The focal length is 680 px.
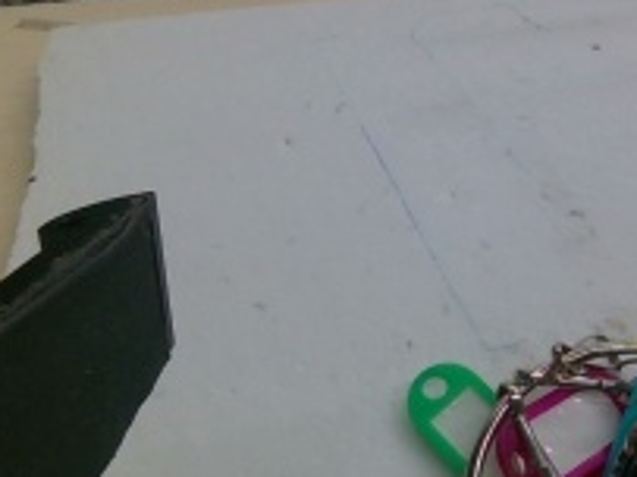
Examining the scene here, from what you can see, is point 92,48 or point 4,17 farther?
point 4,17

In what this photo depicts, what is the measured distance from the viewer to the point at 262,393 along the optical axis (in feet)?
0.663

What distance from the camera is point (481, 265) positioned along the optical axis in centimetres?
23.3

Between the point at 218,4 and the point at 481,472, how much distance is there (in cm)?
34.3

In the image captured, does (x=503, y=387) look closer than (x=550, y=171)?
Yes

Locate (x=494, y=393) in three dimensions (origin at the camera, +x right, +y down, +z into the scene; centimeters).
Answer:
(4.9, 4.3, 18.7)

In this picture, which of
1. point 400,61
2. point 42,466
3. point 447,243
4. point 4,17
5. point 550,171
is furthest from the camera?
point 4,17

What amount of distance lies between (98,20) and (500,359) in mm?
329

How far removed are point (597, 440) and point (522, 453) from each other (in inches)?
0.83

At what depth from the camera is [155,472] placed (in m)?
0.188

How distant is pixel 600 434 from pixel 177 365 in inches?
4.75

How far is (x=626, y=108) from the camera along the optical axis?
0.303 meters

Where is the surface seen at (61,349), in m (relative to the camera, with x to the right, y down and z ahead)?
(-0.024, 0.011, 0.071)

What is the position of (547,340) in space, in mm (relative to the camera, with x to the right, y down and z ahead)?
(72, 32, 208)

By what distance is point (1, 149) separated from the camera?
0.330m

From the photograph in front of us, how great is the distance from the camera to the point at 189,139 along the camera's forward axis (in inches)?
11.69

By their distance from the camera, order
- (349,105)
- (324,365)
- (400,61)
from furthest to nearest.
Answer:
(400,61) → (349,105) → (324,365)

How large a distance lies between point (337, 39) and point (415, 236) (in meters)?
0.158

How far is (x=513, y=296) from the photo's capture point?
222mm

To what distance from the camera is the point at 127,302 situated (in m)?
0.083

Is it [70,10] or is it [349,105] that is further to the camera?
[70,10]

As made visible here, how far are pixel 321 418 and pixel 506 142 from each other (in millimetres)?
151

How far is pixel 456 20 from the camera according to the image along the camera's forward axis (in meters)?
0.375
